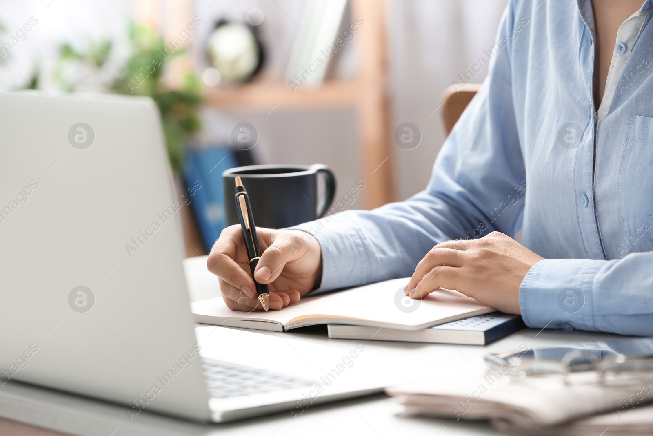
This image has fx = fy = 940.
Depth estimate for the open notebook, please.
32.0 inches
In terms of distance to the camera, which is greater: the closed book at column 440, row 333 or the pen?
The pen
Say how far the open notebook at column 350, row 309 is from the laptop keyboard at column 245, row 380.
6.2 inches
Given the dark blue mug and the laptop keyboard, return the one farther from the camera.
The dark blue mug
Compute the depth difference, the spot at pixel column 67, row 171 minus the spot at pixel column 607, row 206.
-10.4 inches
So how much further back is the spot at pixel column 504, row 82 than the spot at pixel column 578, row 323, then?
11.5 inches
